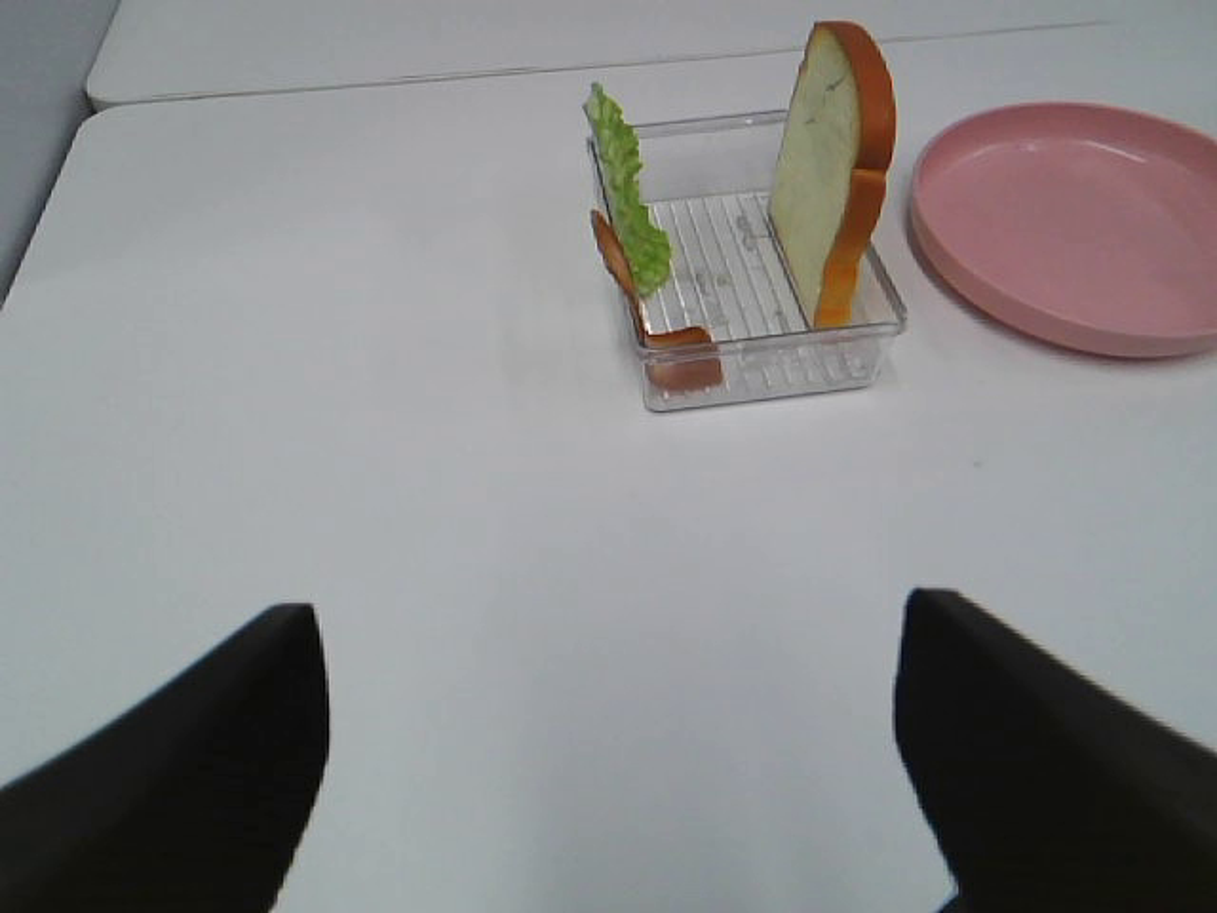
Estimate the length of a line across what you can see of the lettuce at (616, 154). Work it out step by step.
Actual span: about 11.3 cm
Edge pixels: (594, 84), (657, 285)
Span in pixels = sqrt((657 - 594)^2 + (285 - 84)^2) = 211 px
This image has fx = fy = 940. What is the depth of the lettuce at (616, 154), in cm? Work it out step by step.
Distance = focal length * actual span / span in pixels = 940 * 11.3 / 211 = 50.3 cm
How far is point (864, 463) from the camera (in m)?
0.457
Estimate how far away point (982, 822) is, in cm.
9.9
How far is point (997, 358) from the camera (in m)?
0.502
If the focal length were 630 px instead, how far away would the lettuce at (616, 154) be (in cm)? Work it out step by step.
Distance = focal length * actual span / span in pixels = 630 * 11.3 / 211 = 33.7 cm
